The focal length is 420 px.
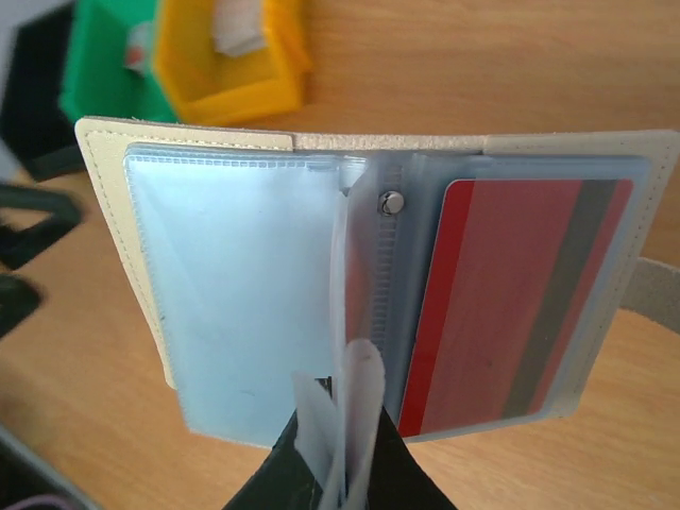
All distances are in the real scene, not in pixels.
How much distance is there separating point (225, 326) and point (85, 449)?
39.0 cm

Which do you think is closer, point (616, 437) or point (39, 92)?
point (616, 437)

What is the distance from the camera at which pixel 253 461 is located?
32.5cm

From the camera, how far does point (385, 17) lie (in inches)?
14.58

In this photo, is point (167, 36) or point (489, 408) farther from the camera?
point (167, 36)

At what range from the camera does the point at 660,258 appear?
246mm

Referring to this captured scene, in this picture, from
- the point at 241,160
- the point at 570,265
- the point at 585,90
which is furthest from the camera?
the point at 585,90

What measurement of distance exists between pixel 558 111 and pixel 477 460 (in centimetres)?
24.2

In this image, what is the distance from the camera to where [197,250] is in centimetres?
10.9

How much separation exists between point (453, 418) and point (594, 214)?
0.248ft

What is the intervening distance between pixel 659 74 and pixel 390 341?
28.4 cm

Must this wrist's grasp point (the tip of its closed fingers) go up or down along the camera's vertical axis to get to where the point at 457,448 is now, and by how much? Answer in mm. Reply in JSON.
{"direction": "down", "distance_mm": 94}

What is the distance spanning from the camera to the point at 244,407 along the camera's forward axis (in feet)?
0.43

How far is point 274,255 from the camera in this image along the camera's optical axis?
0.348 feet

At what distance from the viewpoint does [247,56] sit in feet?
1.39

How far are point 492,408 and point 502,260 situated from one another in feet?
0.18

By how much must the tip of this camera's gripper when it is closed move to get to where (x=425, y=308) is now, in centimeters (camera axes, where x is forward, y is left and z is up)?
(2.1, -2.4, 1.8)

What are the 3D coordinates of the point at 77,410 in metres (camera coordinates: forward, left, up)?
(0.416, 0.262, -0.160)

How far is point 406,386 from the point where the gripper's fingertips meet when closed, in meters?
0.04

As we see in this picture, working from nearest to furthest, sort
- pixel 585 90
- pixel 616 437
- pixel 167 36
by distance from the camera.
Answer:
1. pixel 616 437
2. pixel 585 90
3. pixel 167 36

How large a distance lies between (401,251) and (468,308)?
27 mm

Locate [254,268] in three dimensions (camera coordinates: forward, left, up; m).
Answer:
(0.109, 0.021, -0.004)

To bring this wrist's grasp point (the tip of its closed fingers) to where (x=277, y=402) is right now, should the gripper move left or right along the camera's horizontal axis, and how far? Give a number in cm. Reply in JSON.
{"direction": "left", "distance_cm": 1.9}

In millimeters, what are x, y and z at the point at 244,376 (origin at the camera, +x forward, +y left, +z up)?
(126, 28, -38)

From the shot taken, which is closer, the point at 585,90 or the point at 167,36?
the point at 585,90

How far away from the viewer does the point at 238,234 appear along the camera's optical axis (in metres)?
0.10

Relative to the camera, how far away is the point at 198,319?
0.12 metres
